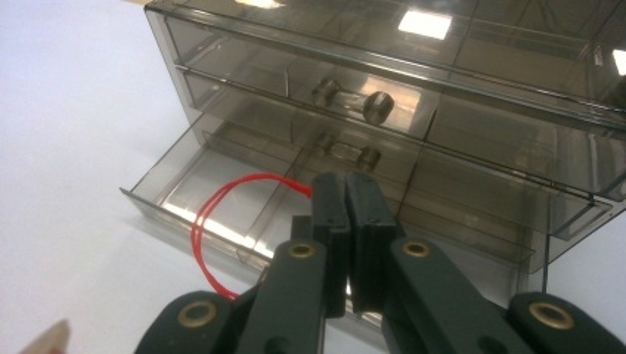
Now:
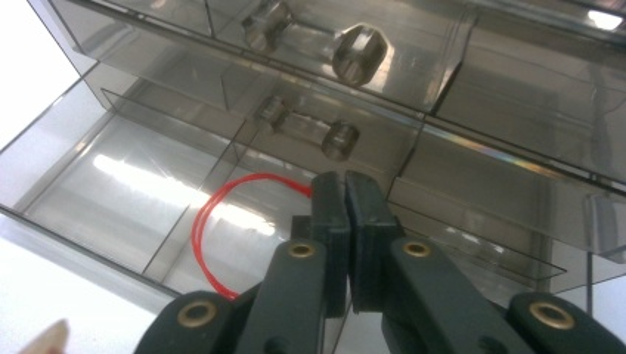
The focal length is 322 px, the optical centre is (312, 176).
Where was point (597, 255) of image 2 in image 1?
[552, 236]
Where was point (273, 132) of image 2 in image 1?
[325, 154]
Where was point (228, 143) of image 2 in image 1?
[290, 165]
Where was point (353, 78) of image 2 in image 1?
[375, 121]
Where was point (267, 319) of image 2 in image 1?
on the gripper
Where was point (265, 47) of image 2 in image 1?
[324, 105]
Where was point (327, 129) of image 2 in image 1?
[359, 152]
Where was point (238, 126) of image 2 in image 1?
[297, 152]
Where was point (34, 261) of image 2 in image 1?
[161, 246]
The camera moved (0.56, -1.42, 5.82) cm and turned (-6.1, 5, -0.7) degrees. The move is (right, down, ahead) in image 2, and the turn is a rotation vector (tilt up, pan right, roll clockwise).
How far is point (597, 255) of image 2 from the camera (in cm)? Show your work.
In image 1: (552, 236)
Lens distortion: small
Without the rotation = (552, 236) rotated by (6.1, -5, 0.7) degrees = (507, 201)
Shift in x = 507 - 597 = -90 px
Pixels from centre = 507 - 312 = 195 px
Depth = (focal length × move right - pixels from centre × move ahead) / shift = (322 × 0.56 - 195 × 5.82) / (-90) = (180.32 - 1134.9) / (-90) = -954.58 / (-90) = 10.6 cm
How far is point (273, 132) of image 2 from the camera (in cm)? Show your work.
In image 1: (325, 154)
Lens distortion: small
Without the rotation = (325, 154) rotated by (6.1, -5, 0.7) degrees = (297, 119)
Shift in x = 297 - 273 = 24 px
Pixels from centre = 297 - 312 = -15 px
Depth = (focal length × move right - pixels from centre × move ahead) / shift = (322 × 0.56 - (-15) × 5.82) / 24 = (180.32 - (-87.3)) / 24 = 267.62 / 24 = 11.2 cm
